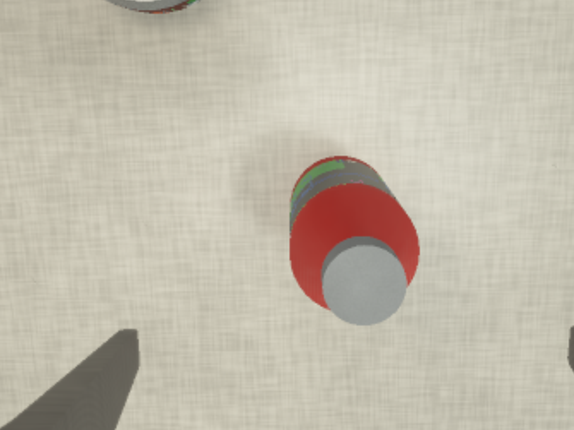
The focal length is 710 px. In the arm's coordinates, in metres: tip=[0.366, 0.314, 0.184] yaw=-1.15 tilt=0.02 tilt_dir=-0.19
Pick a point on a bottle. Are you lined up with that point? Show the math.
Bottle: at (350, 240)
Where the gripper would land: (324, 205)
Gap right in the image ≈ 0.008 m
Gap up in the image ≈ -0.007 m
Image right, in the arm's axes = (cos(yaw), sin(yaw)) = (cos(-1.15), sin(-1.15)) = (0.408, -0.913)
Image up, in the arm's axes = (-sin(yaw), cos(yaw)) = (0.913, 0.408)
Move = gap right · image right + gap up · image up = 0.008 · (0.408, -0.913) + (-0.007) · (0.913, 0.408) = (-0.003, -0.010) m
Goal = tip + move = (0.366, 0.314) + (-0.003, -0.010) = (0.363, 0.304) m
Distance to move = √((-0.003)² + (-0.010)²) = 0.010 m
Lined up (within 0.02 m)? 0.010 < 0.02, so yes
